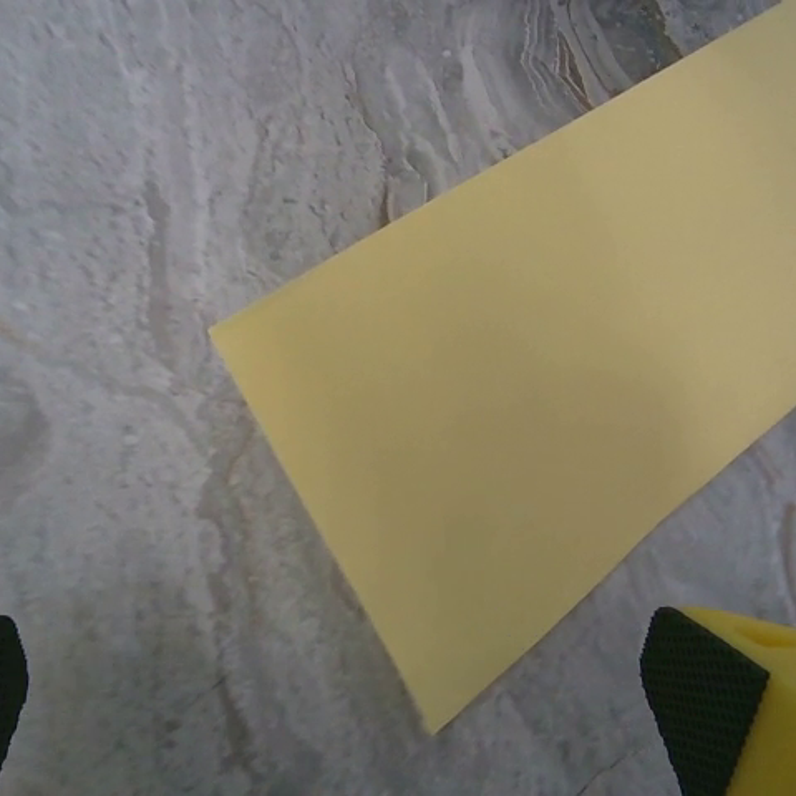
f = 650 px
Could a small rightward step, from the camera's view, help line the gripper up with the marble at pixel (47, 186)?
no
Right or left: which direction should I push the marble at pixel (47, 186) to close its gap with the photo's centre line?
right
